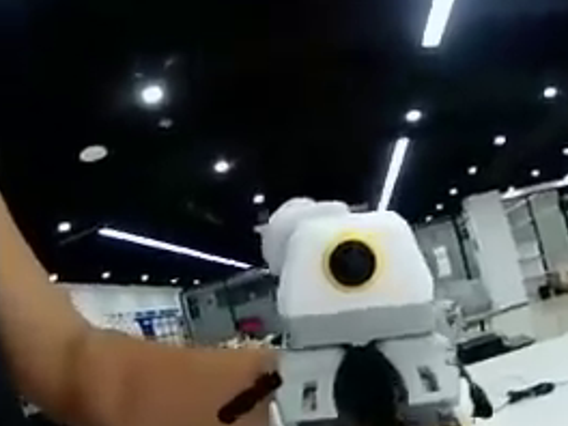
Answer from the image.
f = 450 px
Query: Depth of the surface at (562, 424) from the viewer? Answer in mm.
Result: Maybe 758 mm.
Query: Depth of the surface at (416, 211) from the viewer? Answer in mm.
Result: Maybe 6285 mm.
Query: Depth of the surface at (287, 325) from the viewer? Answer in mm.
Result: Maybe 218 mm.
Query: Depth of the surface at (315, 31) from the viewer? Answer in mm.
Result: Maybe 2742 mm.
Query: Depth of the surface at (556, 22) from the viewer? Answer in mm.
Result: Maybe 2657 mm.
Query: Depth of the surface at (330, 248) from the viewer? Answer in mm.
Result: Maybe 213 mm.
